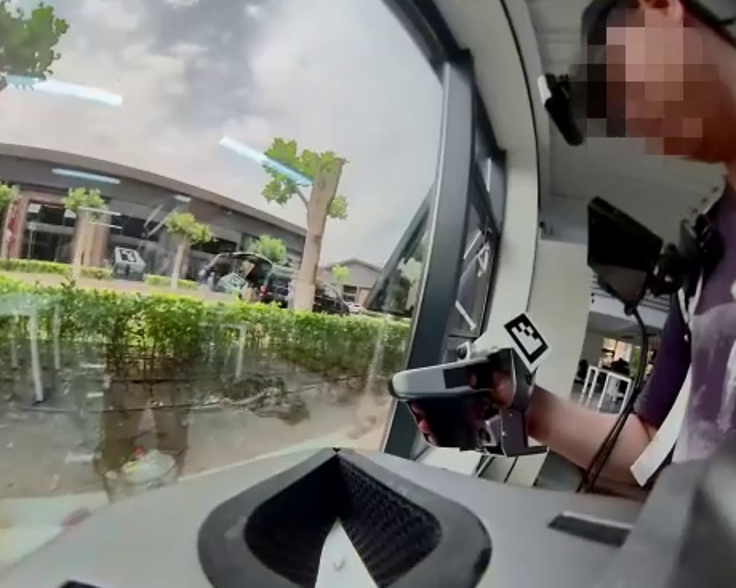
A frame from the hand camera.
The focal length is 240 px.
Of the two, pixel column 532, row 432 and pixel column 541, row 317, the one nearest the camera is pixel column 532, row 432.
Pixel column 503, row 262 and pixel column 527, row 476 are 140 centimeters apart.
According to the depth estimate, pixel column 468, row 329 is 138 centimeters from the camera.
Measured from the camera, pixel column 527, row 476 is 115 centimeters away.
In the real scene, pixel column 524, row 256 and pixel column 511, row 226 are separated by 23 centimeters, point to point.
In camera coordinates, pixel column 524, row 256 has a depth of 155 centimeters.
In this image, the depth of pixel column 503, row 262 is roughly 160 centimeters.
